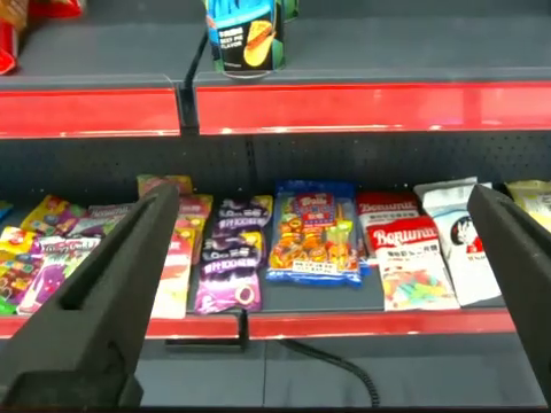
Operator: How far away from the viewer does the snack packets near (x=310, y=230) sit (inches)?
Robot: About 27.3in
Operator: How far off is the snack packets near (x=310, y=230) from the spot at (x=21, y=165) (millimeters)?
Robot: About 602mm
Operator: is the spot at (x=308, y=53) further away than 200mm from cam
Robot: Yes
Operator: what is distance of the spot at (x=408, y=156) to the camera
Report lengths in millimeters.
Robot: About 750mm
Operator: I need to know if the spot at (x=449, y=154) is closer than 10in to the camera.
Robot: No
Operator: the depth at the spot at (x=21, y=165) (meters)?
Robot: About 0.800m
